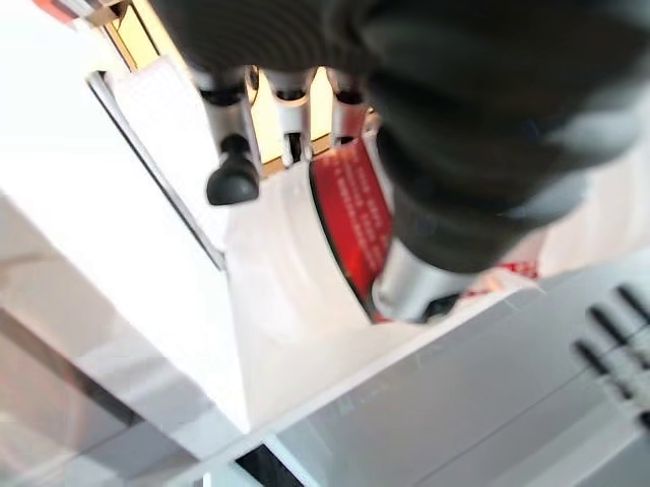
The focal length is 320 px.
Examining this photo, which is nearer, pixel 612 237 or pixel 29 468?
pixel 612 237

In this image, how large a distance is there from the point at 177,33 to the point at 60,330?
0.175m

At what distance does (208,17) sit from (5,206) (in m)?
0.146

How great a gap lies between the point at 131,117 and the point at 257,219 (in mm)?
358

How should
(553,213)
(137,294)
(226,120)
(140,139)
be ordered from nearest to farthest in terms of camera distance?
(553,213) < (226,120) < (137,294) < (140,139)

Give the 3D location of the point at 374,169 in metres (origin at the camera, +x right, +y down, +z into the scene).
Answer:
(0.013, -0.029, 0.099)

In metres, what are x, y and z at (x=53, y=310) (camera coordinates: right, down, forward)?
(-0.146, 0.026, 0.167)

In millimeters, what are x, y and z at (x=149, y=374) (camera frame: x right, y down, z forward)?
(-117, 73, 205)

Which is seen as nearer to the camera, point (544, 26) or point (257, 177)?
point (544, 26)

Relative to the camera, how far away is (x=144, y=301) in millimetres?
213

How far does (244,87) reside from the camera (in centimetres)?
11.6

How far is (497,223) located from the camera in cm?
6.2

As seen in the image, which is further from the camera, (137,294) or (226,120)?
(137,294)

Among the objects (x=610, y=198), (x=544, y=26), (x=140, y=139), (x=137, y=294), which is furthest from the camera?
(x=140, y=139)

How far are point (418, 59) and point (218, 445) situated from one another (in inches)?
11.37

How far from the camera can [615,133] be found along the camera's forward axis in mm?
48

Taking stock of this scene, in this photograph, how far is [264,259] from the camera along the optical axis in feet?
0.366

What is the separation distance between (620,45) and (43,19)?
0.477m

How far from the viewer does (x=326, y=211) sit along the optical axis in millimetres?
102

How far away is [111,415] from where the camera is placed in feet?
0.756

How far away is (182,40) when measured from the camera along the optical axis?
7.2 centimetres

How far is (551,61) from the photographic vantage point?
0.135 feet

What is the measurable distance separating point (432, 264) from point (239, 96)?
9.2 centimetres
